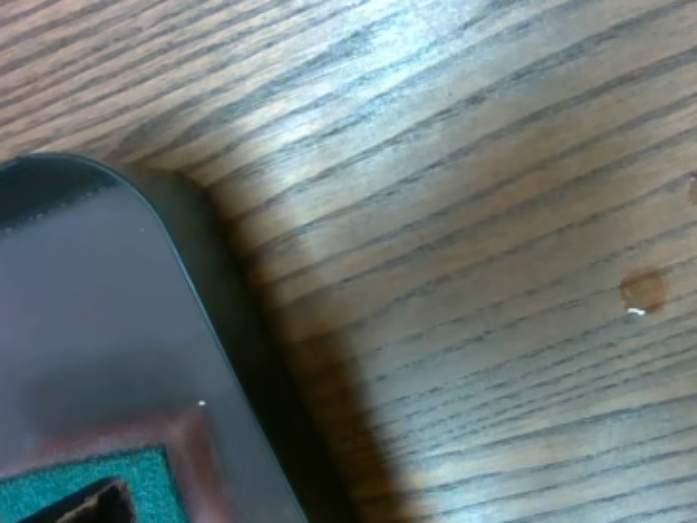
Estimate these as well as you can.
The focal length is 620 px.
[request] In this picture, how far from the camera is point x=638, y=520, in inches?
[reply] 7.0 inches
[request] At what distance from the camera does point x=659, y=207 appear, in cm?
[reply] 15.4 centimeters
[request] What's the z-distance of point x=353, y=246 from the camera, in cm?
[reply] 17.3 centimeters
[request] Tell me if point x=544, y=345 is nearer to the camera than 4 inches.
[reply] No
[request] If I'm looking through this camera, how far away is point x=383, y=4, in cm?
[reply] 15.7 centimeters
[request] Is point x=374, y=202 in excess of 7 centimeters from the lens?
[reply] Yes
